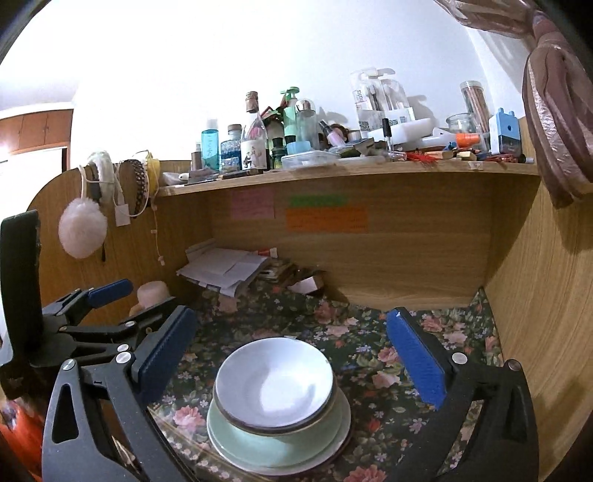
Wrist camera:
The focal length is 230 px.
### From the camera's viewpoint, is the white bowl at 274,382 closer in than the surface at 219,274? Answer in JSON.
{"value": true}

